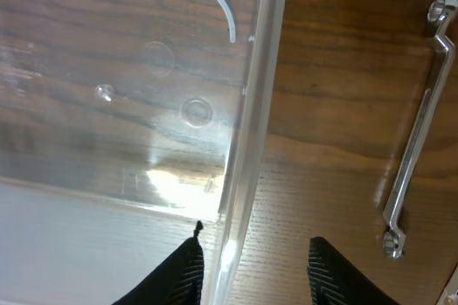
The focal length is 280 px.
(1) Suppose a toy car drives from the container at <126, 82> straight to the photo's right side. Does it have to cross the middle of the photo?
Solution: yes
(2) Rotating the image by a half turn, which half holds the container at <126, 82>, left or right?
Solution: right
